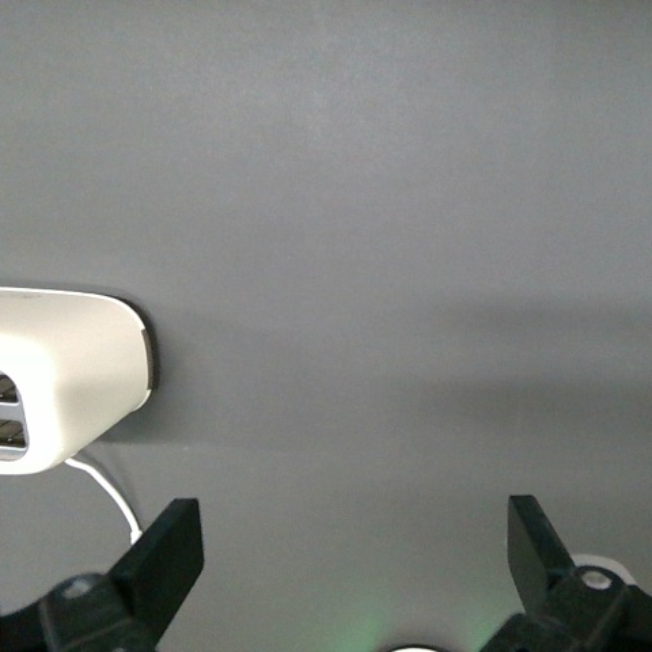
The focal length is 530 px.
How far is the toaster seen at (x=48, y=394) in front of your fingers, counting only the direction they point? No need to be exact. I'd say 26 centimeters.
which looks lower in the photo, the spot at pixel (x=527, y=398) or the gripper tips In the photo, the gripper tips appear lower than the spot at pixel (x=527, y=398).
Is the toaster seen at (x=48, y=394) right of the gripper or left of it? Easy: left.
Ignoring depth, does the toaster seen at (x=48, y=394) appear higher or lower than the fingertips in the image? The toaster seen at (x=48, y=394) is higher in the image.
